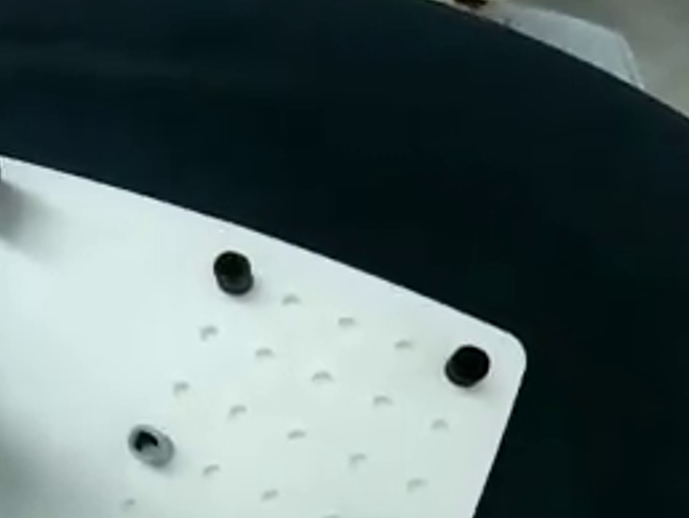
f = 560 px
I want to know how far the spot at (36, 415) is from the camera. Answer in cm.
The spot at (36, 415) sits 16.2 cm from the camera.
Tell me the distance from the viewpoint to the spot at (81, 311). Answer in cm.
From the viewpoint of this photo, the spot at (81, 311) is 17.9 cm away.
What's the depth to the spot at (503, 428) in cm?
The range from the camera to the spot at (503, 428) is 17.7 cm.
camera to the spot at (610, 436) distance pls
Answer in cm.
The camera sees the spot at (610, 436) at a depth of 17.9 cm.
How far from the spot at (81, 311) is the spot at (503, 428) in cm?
The straight-line distance between the spot at (503, 428) and the spot at (81, 311) is 14.9 cm.
